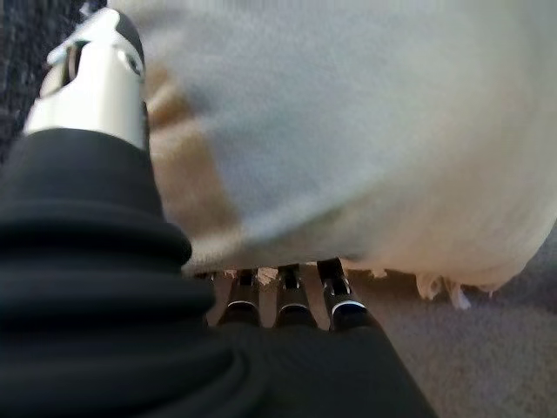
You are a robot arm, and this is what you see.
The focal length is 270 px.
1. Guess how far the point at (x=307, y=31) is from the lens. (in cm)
Approx. 9.4 centimeters.
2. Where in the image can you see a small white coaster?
This photo doesn't show any small white coaster.
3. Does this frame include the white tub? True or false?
False.
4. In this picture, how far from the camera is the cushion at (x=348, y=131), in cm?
Approx. 10.1 centimeters.
